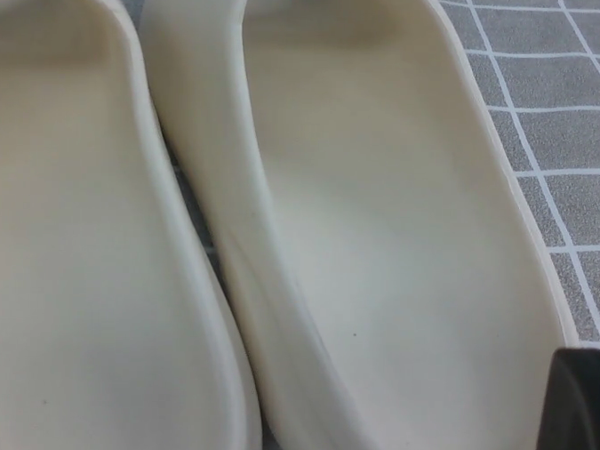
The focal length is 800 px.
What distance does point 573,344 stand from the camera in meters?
0.219

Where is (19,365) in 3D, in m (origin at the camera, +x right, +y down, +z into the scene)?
(-0.071, 0.036, 0.203)

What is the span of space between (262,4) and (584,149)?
139 millimetres

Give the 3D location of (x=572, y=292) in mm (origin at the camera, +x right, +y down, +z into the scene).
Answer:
(90, 22, 267)

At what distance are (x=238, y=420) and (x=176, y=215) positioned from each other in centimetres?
5.9

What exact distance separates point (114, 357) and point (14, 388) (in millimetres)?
25

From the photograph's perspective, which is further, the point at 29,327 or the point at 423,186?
the point at 423,186

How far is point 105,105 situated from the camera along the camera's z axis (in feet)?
0.788

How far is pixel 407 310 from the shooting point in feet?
0.763

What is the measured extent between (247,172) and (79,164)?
2.14 inches

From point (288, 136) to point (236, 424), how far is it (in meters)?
0.115

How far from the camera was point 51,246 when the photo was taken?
22.4 cm

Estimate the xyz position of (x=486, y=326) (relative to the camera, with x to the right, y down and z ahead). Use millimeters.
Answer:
(53, 29, 228)

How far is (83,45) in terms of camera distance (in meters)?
0.245

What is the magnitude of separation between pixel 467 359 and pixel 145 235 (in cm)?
9.5

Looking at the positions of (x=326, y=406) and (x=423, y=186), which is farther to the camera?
(x=423, y=186)

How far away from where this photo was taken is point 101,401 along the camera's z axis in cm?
20.1

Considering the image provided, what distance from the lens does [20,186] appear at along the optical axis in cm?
23.5

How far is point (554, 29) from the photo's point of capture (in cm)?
37.5

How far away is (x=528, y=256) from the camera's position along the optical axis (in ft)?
0.762
